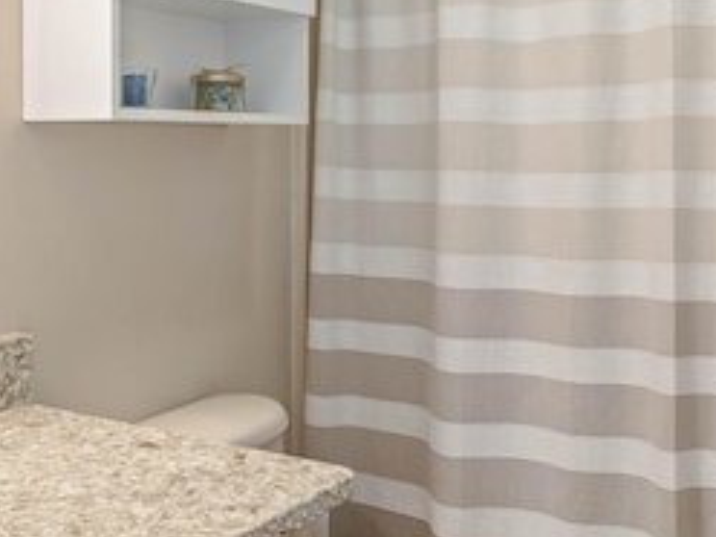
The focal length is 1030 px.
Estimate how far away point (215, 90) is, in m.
1.793
